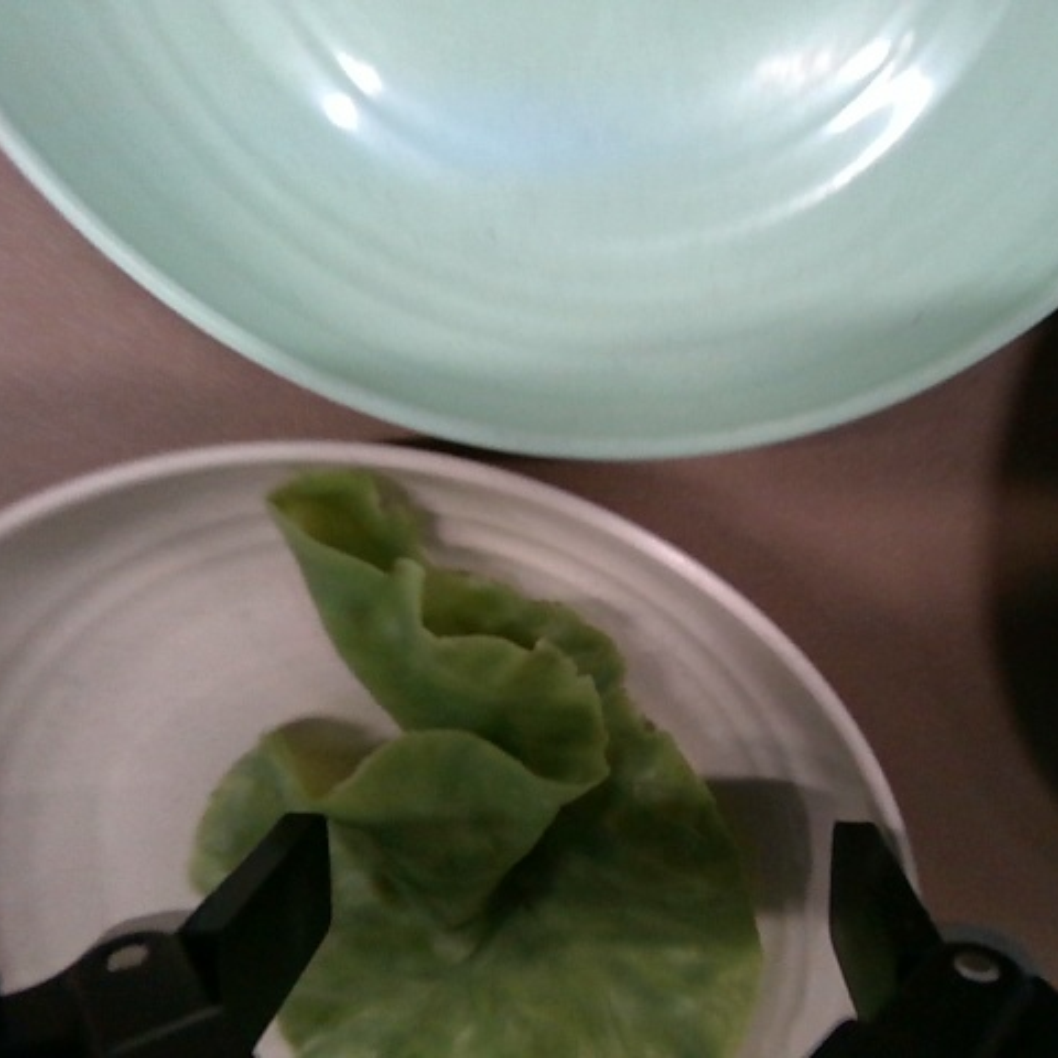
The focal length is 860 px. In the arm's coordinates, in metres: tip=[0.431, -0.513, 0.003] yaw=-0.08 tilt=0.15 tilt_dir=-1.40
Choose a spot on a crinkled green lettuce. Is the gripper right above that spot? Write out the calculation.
Crinkled green lettuce: pixel (508, 860)
Spot straight below the gripper: (581, 861)
Gap right in the image: about -0.012 m
Gap up in the image: about 0.012 m
Image right, in the arm's axes = (cos(yaw), sin(yaw)) = (cos(-0.08), sin(-0.08)) = (0.997, -0.080)
Image up, in the arm's axes = (-sin(yaw), cos(yaw)) = (0.080, 0.997)
Move = gap right * image right + gap up * image up = -0.012 * (0.997, -0.080) + 0.012 * (0.080, 0.997) = (-0.011, 0.013) m
New position = tip + move = (0.431, -0.513) + (-0.011, 0.013) = (0.420, -0.500) m
Distance to move = sqrt((-0.011)^2 + 0.013^2) = 0.017 m
Lined up (within 0.02 m)? 0.017 < 0.02, so yes
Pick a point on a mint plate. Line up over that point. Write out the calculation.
Mint plate: pixel (629, 197)
Spot straight below the gripper: (581, 861)
Gap right in the image: about 0.011 m
Gap up in the image: about 0.120 m
Image right, in the arm's axes = (cos(yaw), sin(yaw)) = (cos(-0.08), sin(-0.08)) = (0.997, -0.080)
Image up, in the arm's axes = (-sin(yaw), cos(yaw)) = (0.080, 0.997)
Move = gap right * image right + gap up * image up = 0.011 * (0.997, -0.080) + 0.120 * (0.080, 0.997) = (0.021, 0.119) m
New position = tip + move = (0.431, -0.513) + (0.021, 0.119) = (0.452, -0.394) m
Distance to move = sqrt(0.021^2 + 0.119^2) = 0.121 m
Lined up to begin with (within 0.02 m)? 0.121 >= 0.02, so no
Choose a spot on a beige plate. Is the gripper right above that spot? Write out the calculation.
Beige plate: pixel (772, 673)
Spot straight below the gripper: (581, 861)
Gap right in the image: about 0.033 m
Gap up in the image: about 0.045 m
Image right, in the arm's axes = (cos(yaw), sin(yaw)) = (cos(-0.08), sin(-0.08)) = (0.997, -0.080)
Image up, in the arm's axes = (-sin(yaw), cos(yaw)) = (0.080, 0.997)
Move = gap right * image right + gap up * image up = 0.033 * (0.997, -0.080) + 0.045 * (0.080, 0.997) = (0.037, 0.042) m
New position = tip + move = (0.431, -0.513) + (0.037, 0.042) = (0.468, -0.471) m
Distance to move = sqrt(0.037^2 + 0.042^2) = 0.056 m
Lined up (within 0.02 m)? 0.056 >= 0.02, so no
